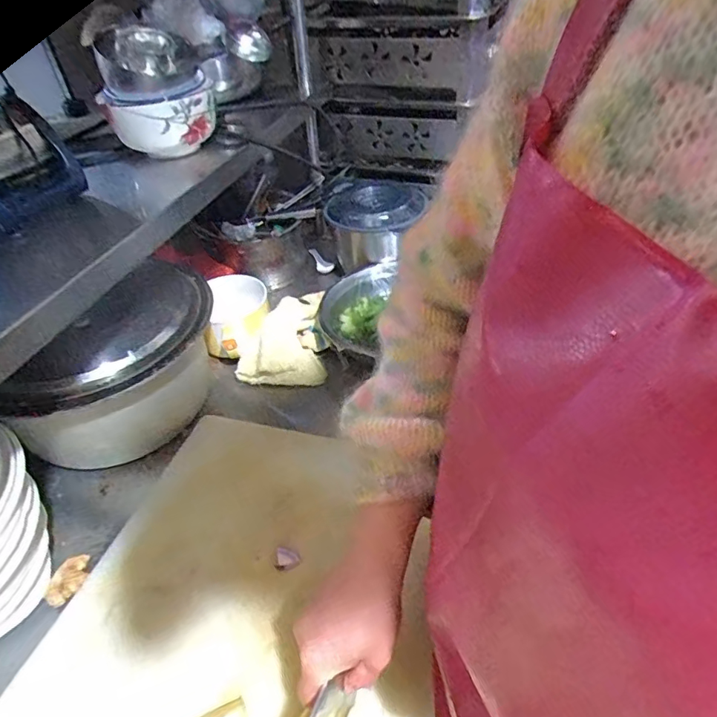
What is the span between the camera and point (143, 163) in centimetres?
62.8

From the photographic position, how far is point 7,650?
1.658 feet

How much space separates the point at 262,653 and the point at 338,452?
239 mm

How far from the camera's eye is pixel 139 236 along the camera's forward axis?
20.66 inches

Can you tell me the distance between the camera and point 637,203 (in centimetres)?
16.5

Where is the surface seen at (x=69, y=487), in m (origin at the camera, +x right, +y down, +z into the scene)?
(-0.383, 0.171, 0.655)

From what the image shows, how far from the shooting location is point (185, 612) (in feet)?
1.654

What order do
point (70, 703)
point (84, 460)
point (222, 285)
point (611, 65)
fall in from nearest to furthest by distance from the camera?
point (611, 65) → point (70, 703) → point (84, 460) → point (222, 285)

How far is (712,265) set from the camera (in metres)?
0.146

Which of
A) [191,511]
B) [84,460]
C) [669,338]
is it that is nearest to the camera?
[669,338]

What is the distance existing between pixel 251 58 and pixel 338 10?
208 mm

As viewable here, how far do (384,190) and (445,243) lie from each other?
612mm

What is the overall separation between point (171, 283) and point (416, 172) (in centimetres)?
60.1

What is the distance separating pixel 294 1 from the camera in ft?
2.714

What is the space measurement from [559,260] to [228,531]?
0.508 meters

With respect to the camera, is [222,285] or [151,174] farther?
[222,285]

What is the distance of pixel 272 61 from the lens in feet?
2.783

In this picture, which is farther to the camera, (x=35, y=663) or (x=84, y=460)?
(x=84, y=460)

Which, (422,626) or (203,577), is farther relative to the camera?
(203,577)

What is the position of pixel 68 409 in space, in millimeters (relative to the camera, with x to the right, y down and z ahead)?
(-319, 56, 543)

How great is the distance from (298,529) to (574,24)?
0.514m

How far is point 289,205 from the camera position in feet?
3.153

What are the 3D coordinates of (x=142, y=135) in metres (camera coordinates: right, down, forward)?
(-0.264, -0.274, 0.605)
